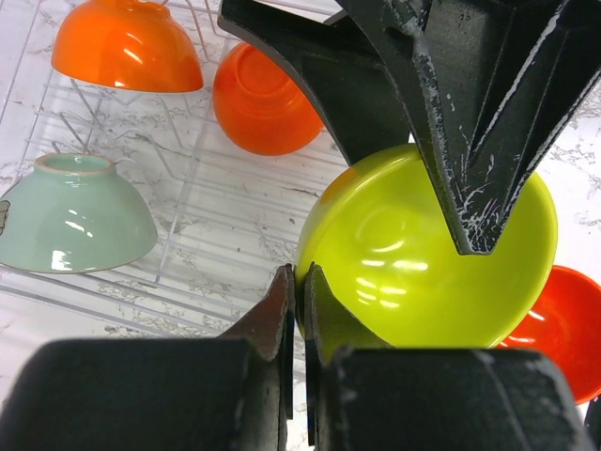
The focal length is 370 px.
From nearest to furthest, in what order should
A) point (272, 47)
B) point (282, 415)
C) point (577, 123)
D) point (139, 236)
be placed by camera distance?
point (282, 415), point (272, 47), point (139, 236), point (577, 123)

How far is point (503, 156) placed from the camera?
0.377 feet

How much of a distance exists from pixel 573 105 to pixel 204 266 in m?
0.32

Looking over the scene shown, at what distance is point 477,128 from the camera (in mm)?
109

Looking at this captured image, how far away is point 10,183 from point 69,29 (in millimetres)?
209

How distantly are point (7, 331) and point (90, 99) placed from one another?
0.25 metres

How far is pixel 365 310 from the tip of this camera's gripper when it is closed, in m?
0.05

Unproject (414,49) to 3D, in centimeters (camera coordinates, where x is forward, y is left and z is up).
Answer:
(9.0, -2.7, 4.4)

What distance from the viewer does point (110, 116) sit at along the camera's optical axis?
1.262 ft

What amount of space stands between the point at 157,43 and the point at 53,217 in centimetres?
14.8

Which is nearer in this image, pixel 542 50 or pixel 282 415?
pixel 282 415

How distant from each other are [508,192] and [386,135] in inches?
2.92

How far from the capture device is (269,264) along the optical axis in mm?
362

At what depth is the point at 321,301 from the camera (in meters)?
0.10

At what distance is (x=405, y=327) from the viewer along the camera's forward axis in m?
0.19

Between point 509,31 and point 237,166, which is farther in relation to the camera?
point 237,166

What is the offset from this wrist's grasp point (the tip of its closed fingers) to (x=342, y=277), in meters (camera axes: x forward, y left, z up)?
(0.032, -0.020, -0.006)

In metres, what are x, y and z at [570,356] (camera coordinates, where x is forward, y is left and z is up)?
(0.309, -0.224, -0.110)

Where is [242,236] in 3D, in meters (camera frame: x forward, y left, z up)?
(0.366, 0.063, -0.010)

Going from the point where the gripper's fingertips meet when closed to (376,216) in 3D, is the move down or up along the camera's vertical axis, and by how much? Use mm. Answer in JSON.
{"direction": "up", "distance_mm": 24}

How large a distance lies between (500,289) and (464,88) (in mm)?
107

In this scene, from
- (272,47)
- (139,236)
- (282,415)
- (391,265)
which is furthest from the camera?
(139,236)

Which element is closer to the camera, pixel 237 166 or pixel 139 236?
pixel 139 236

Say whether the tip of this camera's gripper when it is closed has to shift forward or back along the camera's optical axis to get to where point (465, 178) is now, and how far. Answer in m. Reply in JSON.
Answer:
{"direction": "back", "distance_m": 0.036}

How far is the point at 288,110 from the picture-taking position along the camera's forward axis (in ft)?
1.01

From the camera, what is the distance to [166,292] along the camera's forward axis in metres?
0.37

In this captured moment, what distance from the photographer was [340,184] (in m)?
0.14
